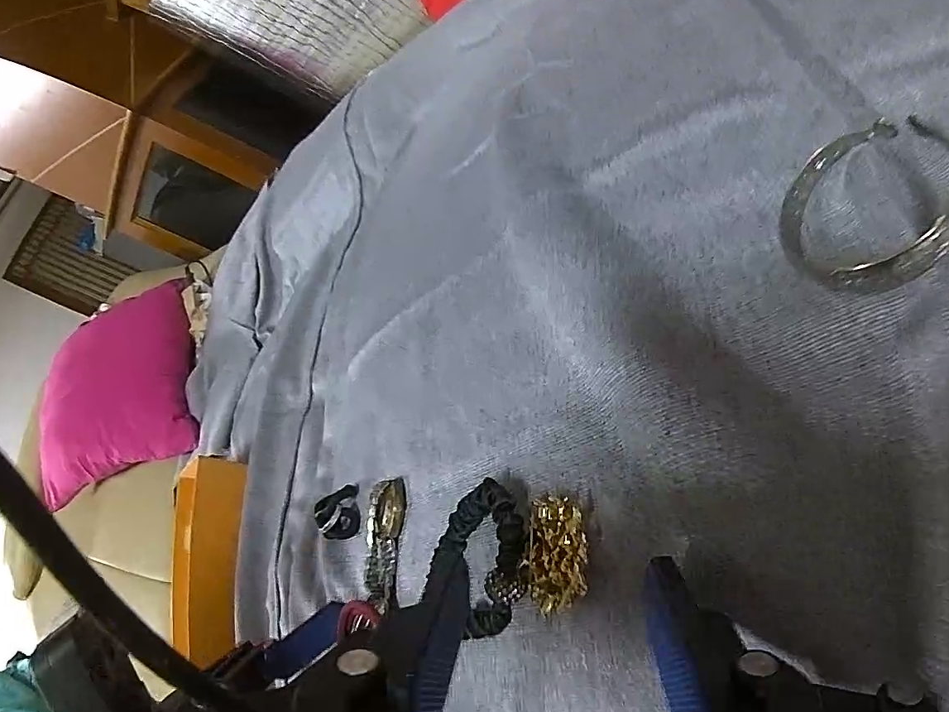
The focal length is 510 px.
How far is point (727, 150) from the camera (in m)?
0.16
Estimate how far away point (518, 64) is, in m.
0.33
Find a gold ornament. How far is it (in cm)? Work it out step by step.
Pixel: (560, 553)
Opposite edges: (557, 495), (557, 611)
Size in the image = 611 - 495 = 116 px
Actual size ~ 3.6 cm
Depth = focal length * actual size / size in the image = 510 * 3.6 / 116 = 15.8 cm
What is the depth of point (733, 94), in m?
0.17
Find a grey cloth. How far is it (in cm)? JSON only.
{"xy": [519, 266], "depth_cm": 22.2}
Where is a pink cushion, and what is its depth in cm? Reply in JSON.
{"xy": [114, 411], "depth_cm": 61.1}
